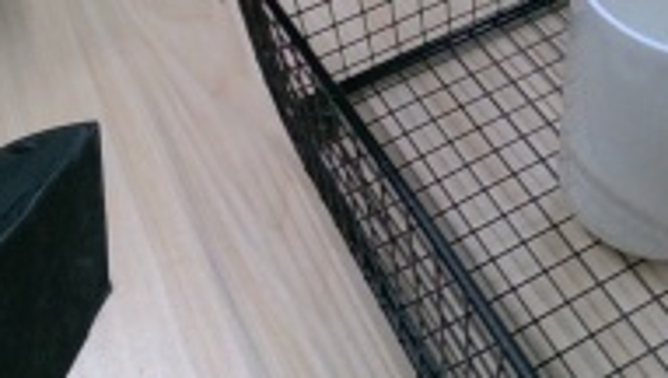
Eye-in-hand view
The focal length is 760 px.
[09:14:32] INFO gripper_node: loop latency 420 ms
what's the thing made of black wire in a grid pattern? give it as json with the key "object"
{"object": "wire basket"}
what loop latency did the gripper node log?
the gripper node logged a loop latency of 420 ms.
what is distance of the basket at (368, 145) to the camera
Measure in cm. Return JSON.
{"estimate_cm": 18.6}
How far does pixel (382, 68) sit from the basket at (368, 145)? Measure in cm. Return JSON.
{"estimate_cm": 15.0}
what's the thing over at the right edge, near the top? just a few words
a frosted, whitish cup or container
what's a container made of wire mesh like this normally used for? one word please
storage
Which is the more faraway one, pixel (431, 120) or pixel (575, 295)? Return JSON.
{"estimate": "pixel (431, 120)"}
